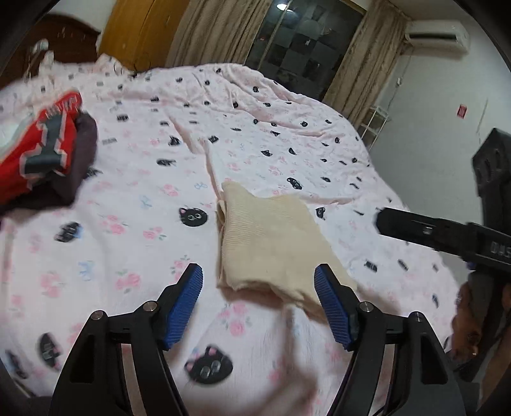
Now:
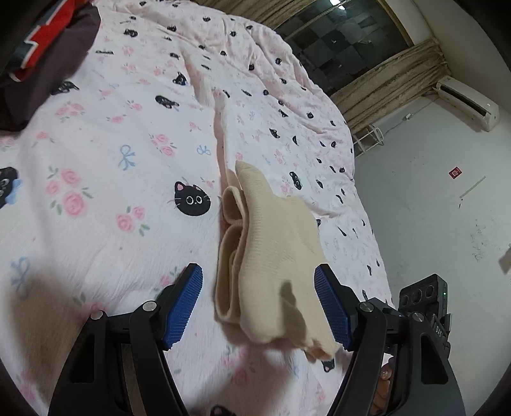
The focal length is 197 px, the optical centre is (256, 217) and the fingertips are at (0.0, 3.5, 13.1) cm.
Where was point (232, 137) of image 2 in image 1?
[218, 168]
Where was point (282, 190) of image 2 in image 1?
[273, 193]
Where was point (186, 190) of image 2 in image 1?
[188, 212]
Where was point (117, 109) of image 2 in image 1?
[132, 178]
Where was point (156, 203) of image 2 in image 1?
[168, 223]
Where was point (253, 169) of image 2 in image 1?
[232, 183]
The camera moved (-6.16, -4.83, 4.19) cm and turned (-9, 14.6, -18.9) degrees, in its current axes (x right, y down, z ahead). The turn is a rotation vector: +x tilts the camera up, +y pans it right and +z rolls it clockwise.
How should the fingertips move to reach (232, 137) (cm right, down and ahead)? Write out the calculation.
Same point in image 1: (218, 168)
Lens distortion: small
With the camera's turn undone = (218, 168) rotated by (9, -14.6, 18.9) degrees = (186, 108)
Shift in x = 186 − 232 = -46 px
Pixels from centre = 186 − 256 = -70 px
Depth = (focal length × move right − pixels from centre × move ahead) ÷ shift = (197 × (-6.16) − (-70) × 4.19) ÷ (-46) = (-1213.52 − (-293.3)) ÷ (-46) = -920.22 ÷ (-46) = 20.0 cm
Right of the camera ≈ -2.6 cm
Down from the camera ≈ -8.6 cm
Offset = (right, down, depth) − fingertips = (-2.6, -8.6, 20.0) − (0.0, 3.5, 13.1) = (-2.6, -12.1, 6.9) cm
Between the fingers? no
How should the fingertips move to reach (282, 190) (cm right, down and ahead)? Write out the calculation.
Same point in image 1: (273, 193)
Lens distortion: small
With the camera's turn undone = (273, 193) rotated by (9, -14.6, 18.9) degrees = (235, 160)
Shift in x = 235 − 282 = -47 px
Pixels from centre = 235 − 256 = -21 px
Depth = (focal length × move right − pixels from centre × move ahead) ÷ shift = (197 × (-6.16) − (-21) × 4.19) ÷ (-47) = (-1213.52 − (-87.99)) ÷ (-47) = -1125.53 ÷ (-47) = 23.9 cm
Right of the camera = (x − centre x) × depth ÷ focal length = (282 − 256) × 23.9 ÷ 197 = 3.2 cm
Down from the camera = (y − centre y) × depth ÷ focal length = (190 − 217) × 23.9 ÷ 197 = -3.3 cm
Offset = (right, down, depth) − fingertips = (3.2, -3.3, 23.9) − (0.0, 3.5, 13.1) = (3.2, -6.8, 10.8) cm
Between the fingers? no
